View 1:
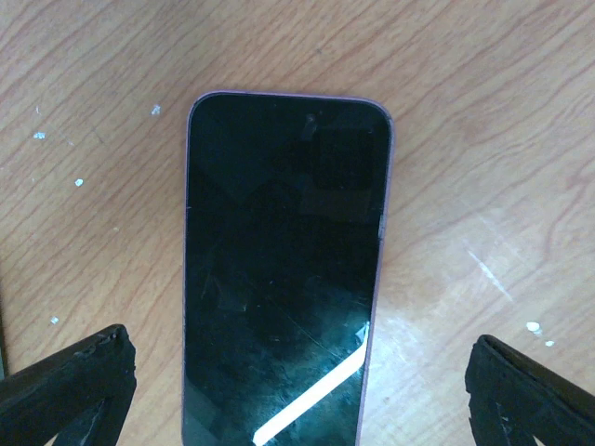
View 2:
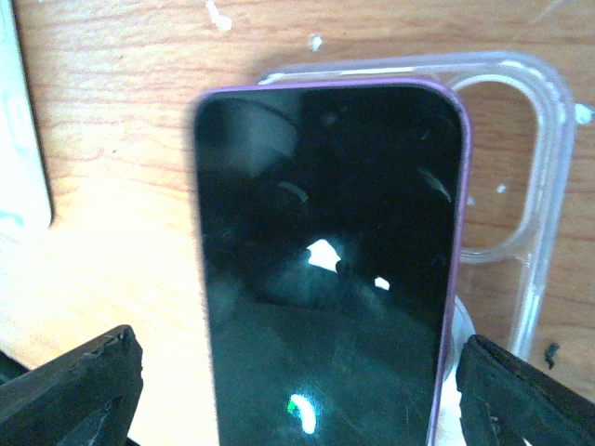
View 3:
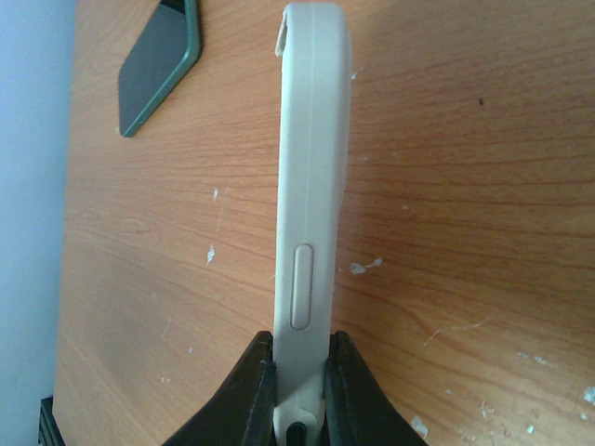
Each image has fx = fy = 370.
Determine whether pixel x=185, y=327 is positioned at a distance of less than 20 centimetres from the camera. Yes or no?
no
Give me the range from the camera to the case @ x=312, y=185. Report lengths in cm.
It's 7.0 centimetres away.
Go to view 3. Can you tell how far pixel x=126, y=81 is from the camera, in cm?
That's 32.8 centimetres.
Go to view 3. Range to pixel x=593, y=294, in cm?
That's 9.3 centimetres.
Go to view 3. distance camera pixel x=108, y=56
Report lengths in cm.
It's roughly 39.6 centimetres from the lens.
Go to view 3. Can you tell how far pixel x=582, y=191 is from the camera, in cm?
Around 9.6 centimetres.
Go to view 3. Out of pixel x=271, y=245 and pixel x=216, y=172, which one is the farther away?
Pixel x=216, y=172, it's more distant.
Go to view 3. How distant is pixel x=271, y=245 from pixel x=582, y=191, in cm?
Just about 12.9 centimetres.
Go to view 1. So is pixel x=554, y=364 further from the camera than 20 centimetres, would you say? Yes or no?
no
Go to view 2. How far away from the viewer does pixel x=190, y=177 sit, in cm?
That's 12.9 centimetres.
